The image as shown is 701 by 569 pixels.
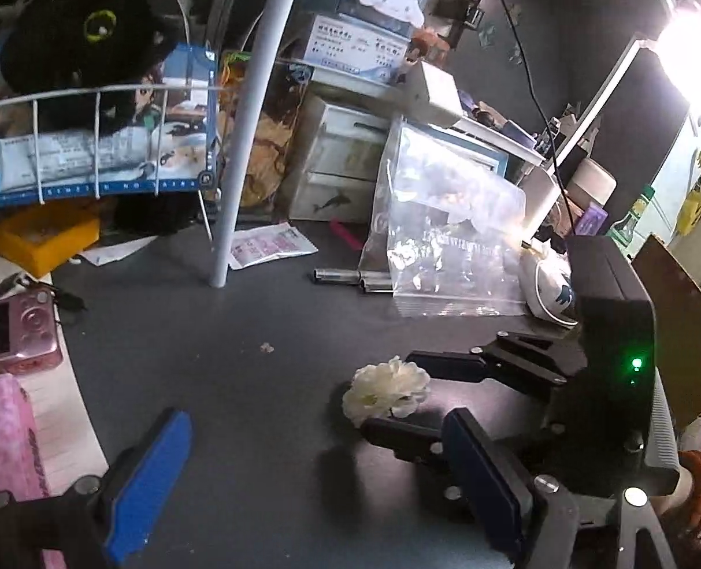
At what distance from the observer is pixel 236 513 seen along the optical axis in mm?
140

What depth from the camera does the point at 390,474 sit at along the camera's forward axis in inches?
7.37

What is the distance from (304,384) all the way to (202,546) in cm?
11.7

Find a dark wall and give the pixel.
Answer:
(578, 39)

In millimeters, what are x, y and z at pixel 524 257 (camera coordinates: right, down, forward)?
(223, -38, 415)

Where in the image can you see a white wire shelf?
(29,114)

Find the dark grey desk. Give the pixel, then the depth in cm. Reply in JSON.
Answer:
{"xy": [260, 327], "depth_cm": 23.5}

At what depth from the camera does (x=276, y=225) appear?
331 millimetres

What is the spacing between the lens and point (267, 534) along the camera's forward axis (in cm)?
13.7

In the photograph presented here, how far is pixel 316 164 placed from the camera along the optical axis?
31.3cm

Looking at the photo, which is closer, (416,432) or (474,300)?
(416,432)

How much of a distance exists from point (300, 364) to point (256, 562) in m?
0.128

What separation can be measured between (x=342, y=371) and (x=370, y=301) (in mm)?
82

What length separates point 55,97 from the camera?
116 mm

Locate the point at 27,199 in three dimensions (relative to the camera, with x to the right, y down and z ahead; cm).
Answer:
(-18.3, -5.6, 13.6)

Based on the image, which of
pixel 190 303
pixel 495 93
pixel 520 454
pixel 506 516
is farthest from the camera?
pixel 495 93

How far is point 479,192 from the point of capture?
1.159 ft

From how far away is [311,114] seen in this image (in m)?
0.285

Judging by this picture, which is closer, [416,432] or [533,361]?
[416,432]

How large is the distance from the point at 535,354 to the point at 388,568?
0.509 feet
